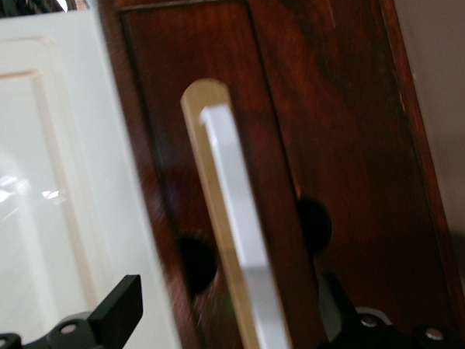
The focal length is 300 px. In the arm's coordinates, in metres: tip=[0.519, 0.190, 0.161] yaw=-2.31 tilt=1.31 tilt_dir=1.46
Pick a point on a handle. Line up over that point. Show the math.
Handle: pixel (237, 209)
Where the gripper would land: (457, 190)
Error right in the picture: about -0.014 m
Error up in the picture: about 0.025 m, ignoring height (the point only appears below the landing spot because of the viewpoint)
Picture right, in the arm's axes = (cos(yaw), sin(yaw)) = (cos(-2.31), sin(-2.31)) = (-0.674, -0.739)
Picture up, in the arm's axes = (-sin(yaw), cos(yaw)) = (0.739, -0.674)
Move = error right * picture right + error up * picture up = -0.014 * (-0.674, -0.739) + 0.025 * (0.739, -0.674) = (0.028, -0.007) m
Goal = tip + move = (0.519, 0.190) + (0.028, -0.007) = (0.547, 0.183) m
Distance to move = sqrt(0.028^2 + (-0.007)^2) = 0.029 m
Lined up before moving (within 0.02 m)? 0.029 >= 0.02, so no
